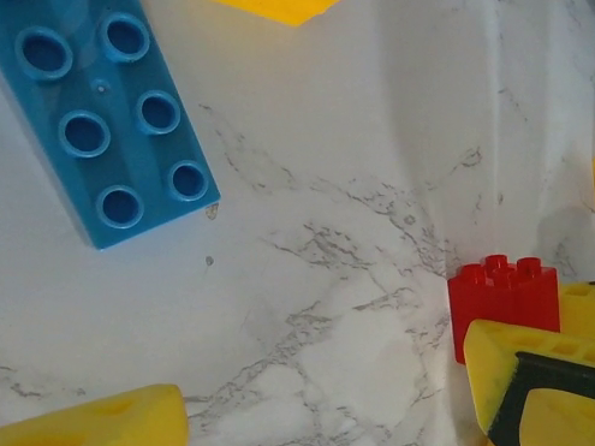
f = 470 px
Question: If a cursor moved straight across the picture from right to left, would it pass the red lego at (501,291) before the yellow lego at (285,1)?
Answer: Yes.

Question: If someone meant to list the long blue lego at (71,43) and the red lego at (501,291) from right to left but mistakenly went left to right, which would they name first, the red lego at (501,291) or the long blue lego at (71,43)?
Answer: The long blue lego.

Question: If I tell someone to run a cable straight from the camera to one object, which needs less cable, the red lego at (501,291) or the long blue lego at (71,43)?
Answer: The long blue lego.

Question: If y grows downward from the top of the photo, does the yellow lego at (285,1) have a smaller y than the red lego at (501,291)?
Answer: Yes.

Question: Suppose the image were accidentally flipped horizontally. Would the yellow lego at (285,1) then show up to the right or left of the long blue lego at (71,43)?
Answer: Left.

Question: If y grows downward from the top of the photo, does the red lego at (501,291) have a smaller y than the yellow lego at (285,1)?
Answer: No.

